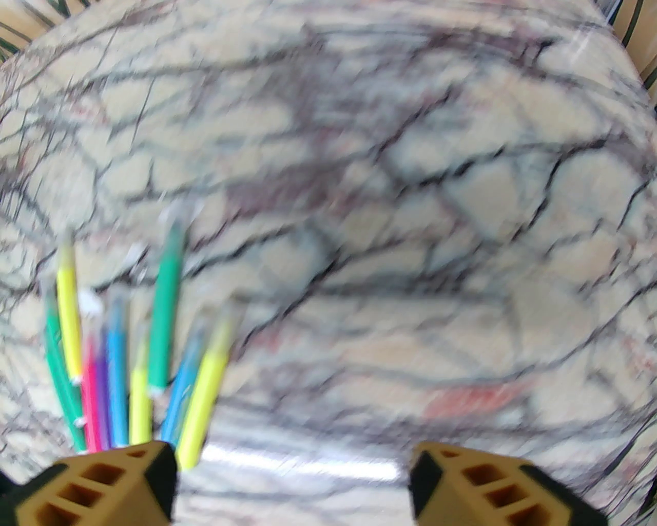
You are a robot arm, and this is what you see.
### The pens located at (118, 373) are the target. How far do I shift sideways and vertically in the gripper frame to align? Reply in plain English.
The alignment correction needed for the pens located at (118, 373) in gripper coordinates is 13.5 centimetres to the left and 8.9 centimetres down.

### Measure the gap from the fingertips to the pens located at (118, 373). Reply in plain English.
The Euclidean distance from the gripper fingertips to the pens located at (118, 373) is 19.2 centimetres.

